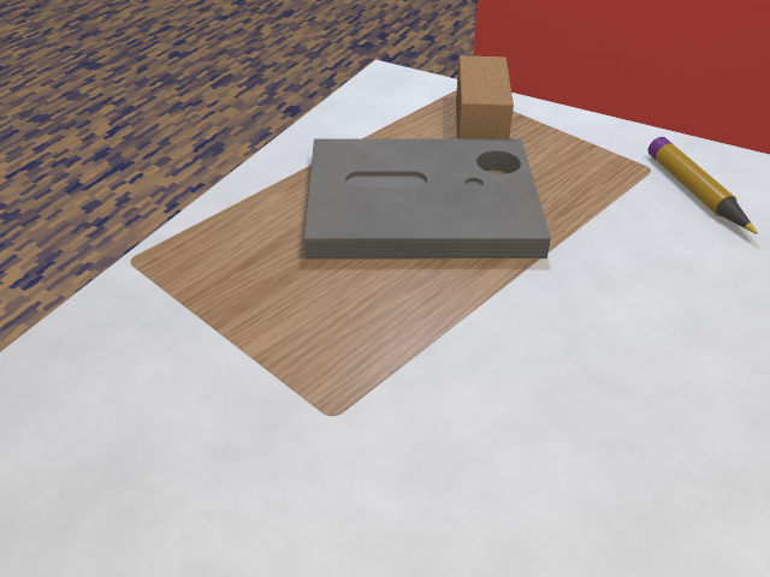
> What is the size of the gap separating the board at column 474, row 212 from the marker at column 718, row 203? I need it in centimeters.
11 centimeters
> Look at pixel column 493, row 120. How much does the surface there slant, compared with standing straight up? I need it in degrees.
0°
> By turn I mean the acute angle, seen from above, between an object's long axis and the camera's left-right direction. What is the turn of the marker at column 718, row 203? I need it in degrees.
72°
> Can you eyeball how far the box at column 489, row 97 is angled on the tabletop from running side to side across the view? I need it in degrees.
87°
